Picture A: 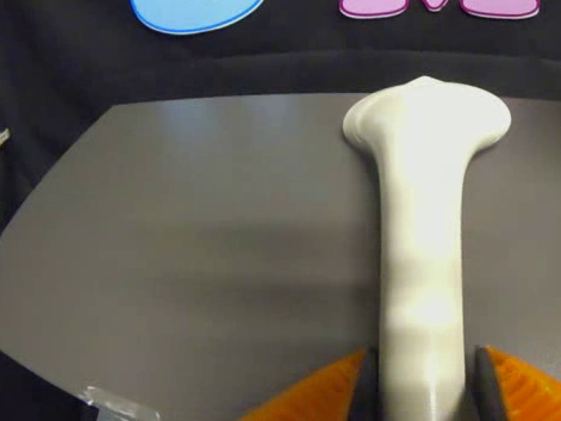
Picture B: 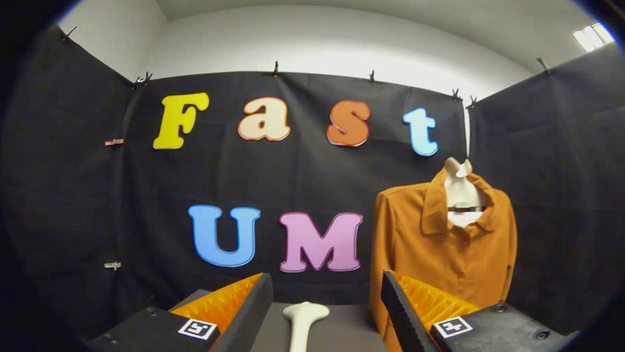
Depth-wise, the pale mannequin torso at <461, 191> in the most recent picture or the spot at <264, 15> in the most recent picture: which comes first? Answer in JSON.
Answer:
{"answer": "pale mannequin torso at <461, 191> in the most recent picture"}
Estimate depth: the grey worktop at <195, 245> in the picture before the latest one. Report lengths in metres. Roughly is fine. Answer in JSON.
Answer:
{"answer_m": 0.23}
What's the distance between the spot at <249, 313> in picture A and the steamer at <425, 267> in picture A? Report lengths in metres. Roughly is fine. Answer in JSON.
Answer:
{"answer_m": 0.09}
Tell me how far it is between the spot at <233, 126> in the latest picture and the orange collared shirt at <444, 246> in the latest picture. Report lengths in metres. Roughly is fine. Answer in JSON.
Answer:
{"answer_m": 0.92}
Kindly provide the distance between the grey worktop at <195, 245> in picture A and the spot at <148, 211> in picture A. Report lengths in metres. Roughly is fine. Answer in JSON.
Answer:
{"answer_m": 0.06}
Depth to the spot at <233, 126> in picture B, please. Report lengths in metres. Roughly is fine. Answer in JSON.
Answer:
{"answer_m": 0.93}
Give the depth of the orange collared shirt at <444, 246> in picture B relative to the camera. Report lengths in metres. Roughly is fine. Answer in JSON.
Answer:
{"answer_m": 0.41}
